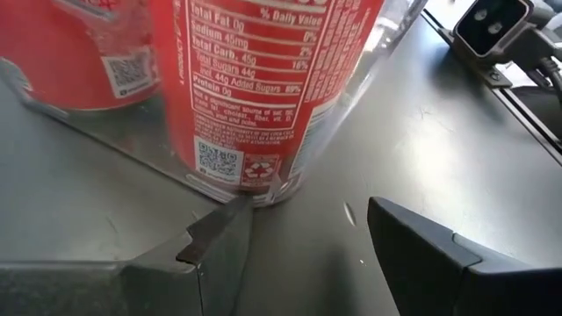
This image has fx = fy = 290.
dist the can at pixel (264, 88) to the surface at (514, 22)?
9 inches

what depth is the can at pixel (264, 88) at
3 inches

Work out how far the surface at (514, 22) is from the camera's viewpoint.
8 inches

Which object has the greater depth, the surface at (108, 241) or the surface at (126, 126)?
the surface at (126, 126)

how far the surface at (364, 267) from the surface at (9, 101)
7 inches

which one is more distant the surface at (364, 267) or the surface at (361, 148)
the surface at (361, 148)

